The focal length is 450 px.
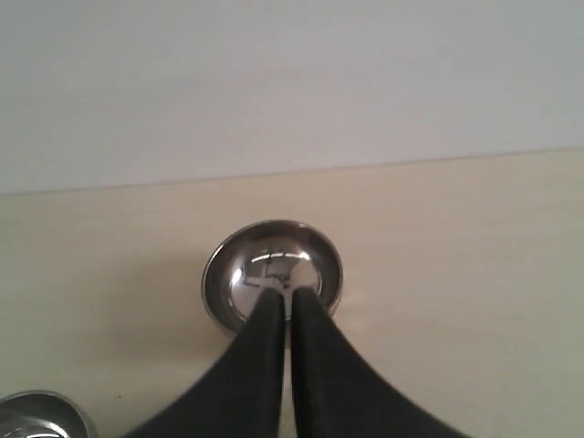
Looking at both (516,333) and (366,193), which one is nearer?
(516,333)

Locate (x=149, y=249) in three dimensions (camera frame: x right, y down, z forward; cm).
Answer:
(-17.9, 6.2, 56.9)

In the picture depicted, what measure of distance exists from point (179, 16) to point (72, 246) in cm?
32.5

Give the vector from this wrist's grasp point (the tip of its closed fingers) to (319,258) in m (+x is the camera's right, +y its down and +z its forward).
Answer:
(0.030, 0.028, 0.338)

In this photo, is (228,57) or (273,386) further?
(228,57)

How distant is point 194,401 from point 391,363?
1.303 ft

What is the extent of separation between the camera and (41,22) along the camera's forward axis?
1.592 ft

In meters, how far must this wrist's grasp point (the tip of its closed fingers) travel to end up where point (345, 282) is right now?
0.385

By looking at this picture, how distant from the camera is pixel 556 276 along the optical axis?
467mm

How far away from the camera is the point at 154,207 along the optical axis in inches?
24.39

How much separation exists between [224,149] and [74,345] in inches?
11.45

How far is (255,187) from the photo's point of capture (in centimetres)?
61.9

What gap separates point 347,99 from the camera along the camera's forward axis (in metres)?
0.542

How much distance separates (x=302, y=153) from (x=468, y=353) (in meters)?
0.315

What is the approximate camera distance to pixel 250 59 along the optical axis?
50.8cm

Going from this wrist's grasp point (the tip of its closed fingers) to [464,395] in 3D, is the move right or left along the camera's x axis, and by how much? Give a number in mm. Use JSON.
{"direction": "right", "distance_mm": 154}

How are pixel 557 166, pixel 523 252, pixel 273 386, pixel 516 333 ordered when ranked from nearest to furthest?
1. pixel 273 386
2. pixel 516 333
3. pixel 523 252
4. pixel 557 166

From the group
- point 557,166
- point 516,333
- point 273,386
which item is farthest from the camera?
point 557,166

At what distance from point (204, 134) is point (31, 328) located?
30.2 cm

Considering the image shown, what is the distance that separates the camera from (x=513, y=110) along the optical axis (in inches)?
21.55

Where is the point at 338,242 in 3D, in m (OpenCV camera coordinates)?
(0.056, 0.050, 0.536)

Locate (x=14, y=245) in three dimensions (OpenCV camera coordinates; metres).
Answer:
(-0.369, 0.061, 0.606)

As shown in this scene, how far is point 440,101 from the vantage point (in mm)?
540

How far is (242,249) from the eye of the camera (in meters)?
0.475

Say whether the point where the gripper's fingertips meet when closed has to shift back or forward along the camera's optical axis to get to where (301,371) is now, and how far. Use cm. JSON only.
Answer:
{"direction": "back", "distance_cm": 3.7}

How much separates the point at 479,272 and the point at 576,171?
0.672ft

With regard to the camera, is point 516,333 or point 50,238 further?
point 50,238
